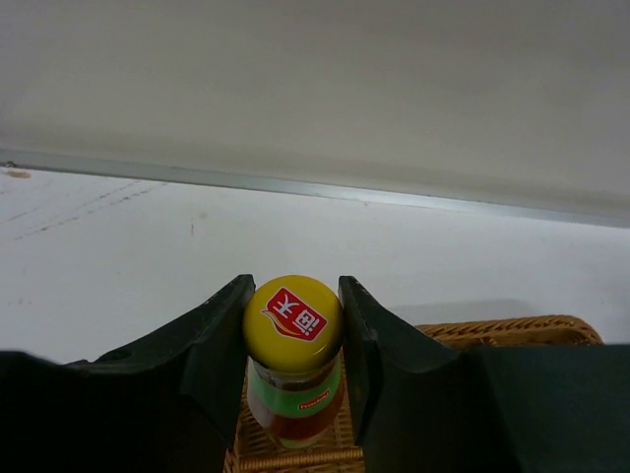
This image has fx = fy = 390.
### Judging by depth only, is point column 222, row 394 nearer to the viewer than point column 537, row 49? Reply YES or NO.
YES

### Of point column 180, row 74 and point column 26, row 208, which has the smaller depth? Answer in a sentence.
From the camera's viewpoint, the closer of point column 180, row 74 and point column 26, row 208 is point column 180, row 74.

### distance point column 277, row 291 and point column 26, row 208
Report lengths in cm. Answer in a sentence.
The actual distance between point column 277, row 291 and point column 26, row 208 is close to 48.6 cm.

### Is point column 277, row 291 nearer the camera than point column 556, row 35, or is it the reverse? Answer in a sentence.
Out of point column 277, row 291 and point column 556, row 35, closest to the camera is point column 277, row 291.

